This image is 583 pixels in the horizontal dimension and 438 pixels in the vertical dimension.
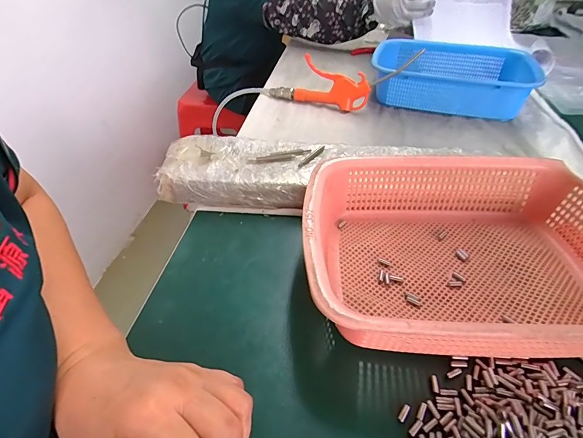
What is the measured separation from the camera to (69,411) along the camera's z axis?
0.209 metres

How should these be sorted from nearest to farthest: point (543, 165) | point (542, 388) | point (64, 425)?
point (64, 425) < point (542, 388) < point (543, 165)

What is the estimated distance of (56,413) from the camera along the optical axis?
21.1 centimetres

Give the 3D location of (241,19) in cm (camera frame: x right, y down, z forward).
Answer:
(-14.6, -58.8, 103.6)

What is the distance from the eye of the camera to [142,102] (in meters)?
1.407

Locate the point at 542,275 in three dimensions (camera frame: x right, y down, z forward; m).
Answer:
(0.252, 0.056, 0.352)

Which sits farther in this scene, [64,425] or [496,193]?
[496,193]

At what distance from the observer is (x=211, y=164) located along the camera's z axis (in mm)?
442

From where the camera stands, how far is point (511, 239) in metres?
0.384

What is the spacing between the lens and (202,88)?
1.299 metres

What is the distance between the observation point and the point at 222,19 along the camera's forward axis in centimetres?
107.4

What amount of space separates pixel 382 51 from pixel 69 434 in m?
0.835

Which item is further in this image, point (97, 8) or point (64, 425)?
point (97, 8)

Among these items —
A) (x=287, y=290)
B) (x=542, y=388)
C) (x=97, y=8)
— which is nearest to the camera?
(x=542, y=388)

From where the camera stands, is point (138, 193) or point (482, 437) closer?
point (482, 437)

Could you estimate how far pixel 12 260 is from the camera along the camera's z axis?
7.45 inches

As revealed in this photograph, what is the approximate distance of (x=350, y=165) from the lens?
38.8cm

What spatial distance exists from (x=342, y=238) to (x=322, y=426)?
19.3 cm

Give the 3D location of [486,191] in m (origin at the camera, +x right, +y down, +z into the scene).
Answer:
(0.224, -0.031, 0.403)

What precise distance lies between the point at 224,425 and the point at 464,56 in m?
0.803

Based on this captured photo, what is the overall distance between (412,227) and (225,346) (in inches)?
9.55

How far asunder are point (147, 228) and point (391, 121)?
1.321 metres

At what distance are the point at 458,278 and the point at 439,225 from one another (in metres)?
0.077
